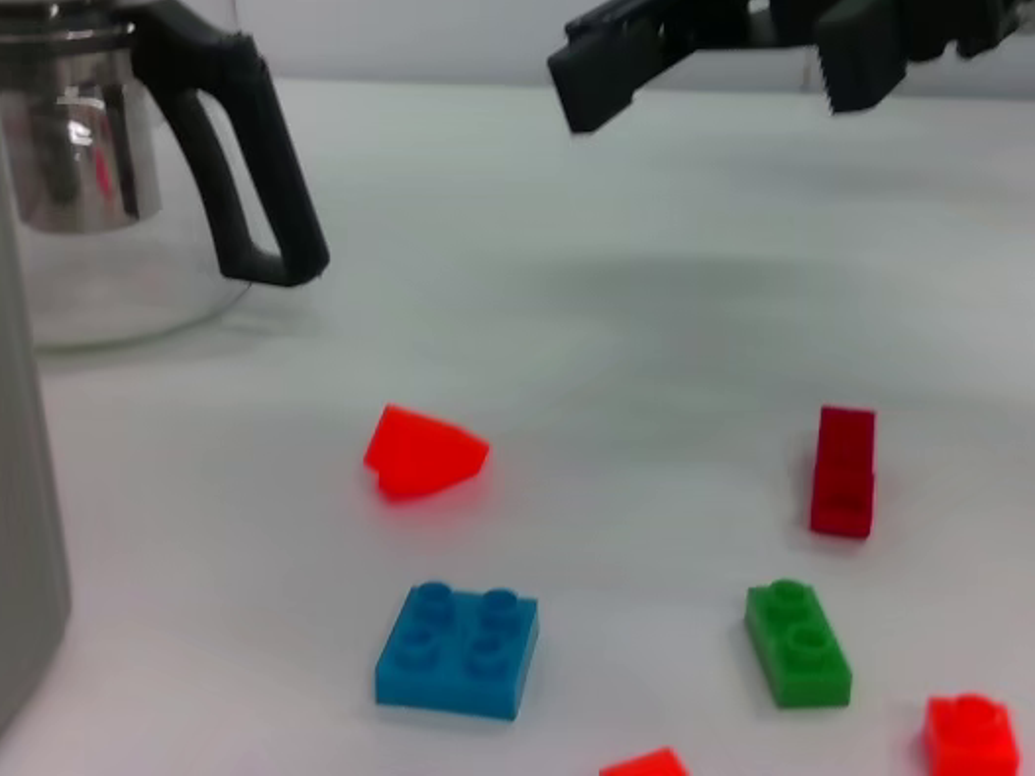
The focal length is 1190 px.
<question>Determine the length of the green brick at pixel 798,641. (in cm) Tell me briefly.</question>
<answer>Best guess, 3.1 cm.</answer>
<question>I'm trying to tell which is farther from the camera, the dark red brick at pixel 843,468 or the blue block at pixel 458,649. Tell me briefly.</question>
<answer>the dark red brick</answer>
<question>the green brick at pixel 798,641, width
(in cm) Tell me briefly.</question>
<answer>Approximately 1.9 cm.</answer>
